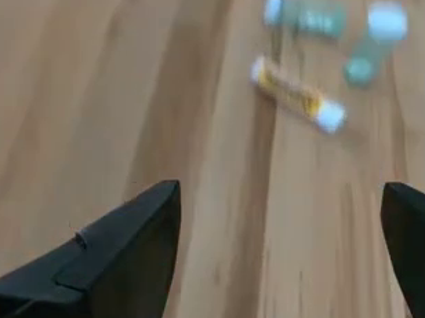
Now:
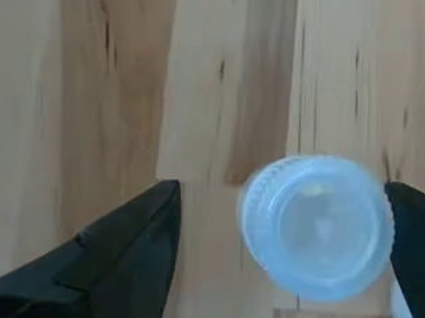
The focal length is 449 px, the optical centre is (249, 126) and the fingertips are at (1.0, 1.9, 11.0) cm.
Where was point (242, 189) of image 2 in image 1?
out of view
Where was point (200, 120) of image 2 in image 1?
[201, 309]
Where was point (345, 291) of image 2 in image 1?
out of view
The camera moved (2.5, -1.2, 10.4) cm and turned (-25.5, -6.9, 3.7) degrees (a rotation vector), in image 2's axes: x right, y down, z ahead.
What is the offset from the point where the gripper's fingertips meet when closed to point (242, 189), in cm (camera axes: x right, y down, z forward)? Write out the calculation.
In image 1: out of view, so can't triangulate
Estimated depth ≈ 15.8 cm
Right of the camera = (x − centre x) × depth / focal length = (242 − 249) × 15.8 / 449 = -0.2 cm
Down from the camera = (y − centre y) × depth / focal length = (189 − 126) × 15.8 / 449 = 2.2 cm
Offset = (right, down, depth) − fingertips = (-0.2, 2.2, 15.8) − (1.0, 1.9, 11.0) = (-1.2, 0.3, 4.8) cm
If I closed now, would that point be between the fingertips? no
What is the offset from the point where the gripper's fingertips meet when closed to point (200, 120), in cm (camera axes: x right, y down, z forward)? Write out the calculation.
In image 1: (201, 309)
Lens distortion: small
Corrected for the turn = (201, 309) rotated by (25.5, 6.9, -3.7) degrees = (262, 100)
Parallax in x = 262 − 200 = 62 px
Pixels from centre = 262 − 249 = 13 px
Depth = (focal length × move right − pixels from centre × move ahead) / parallax = (449 × 2.5 − 13 × 10.4) / 62 = (1122.5 − 135.2) / 62 = 987.3 / 62 = 15.9 cm
Right of the camera = (x − centre x) × depth / focal length = (200 − 249) × 15.9 / 449 = -1.7 cm
Down from the camera = (y − centre y) × depth / focal length = (120 − 126) × 15.9 / 449 = -0.2 cm
Offset = (right, down, depth) − fingertips = (-1.7, -0.2, 15.9) − (1.0, 1.9, 11.0) = (-2.7, -2.1, 4.9) cm
If I closed now, would that point be between the fingertips? no
